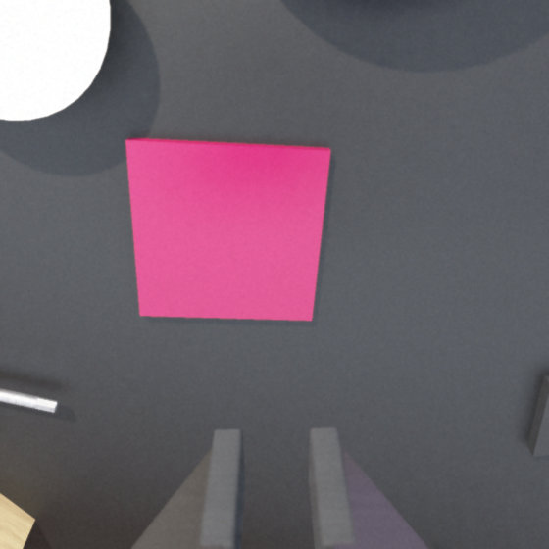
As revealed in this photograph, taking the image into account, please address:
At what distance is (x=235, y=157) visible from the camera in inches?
8.11

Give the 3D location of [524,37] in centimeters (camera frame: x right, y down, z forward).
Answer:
(10.0, -9.5, 19.3)

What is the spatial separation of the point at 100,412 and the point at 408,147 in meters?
0.216

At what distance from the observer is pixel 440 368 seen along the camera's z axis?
0.269 m

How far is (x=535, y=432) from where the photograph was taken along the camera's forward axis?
28.9 centimetres

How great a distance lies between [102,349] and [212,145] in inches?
4.91

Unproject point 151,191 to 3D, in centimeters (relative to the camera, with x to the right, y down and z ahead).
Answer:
(-5.4, -3.6, 21.1)

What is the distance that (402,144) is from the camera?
0.693 feet

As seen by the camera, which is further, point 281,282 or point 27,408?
point 27,408

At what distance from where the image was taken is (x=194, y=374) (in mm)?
265

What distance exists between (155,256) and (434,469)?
22.1 cm

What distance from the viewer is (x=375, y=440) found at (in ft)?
0.963

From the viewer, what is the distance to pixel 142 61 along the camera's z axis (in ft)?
0.629

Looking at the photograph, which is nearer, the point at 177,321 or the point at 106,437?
the point at 177,321

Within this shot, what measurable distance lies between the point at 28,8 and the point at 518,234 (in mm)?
229

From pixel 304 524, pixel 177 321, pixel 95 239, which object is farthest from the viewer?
pixel 304 524

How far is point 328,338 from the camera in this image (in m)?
0.257

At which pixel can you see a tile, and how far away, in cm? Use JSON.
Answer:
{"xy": [226, 227], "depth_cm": 22.1}
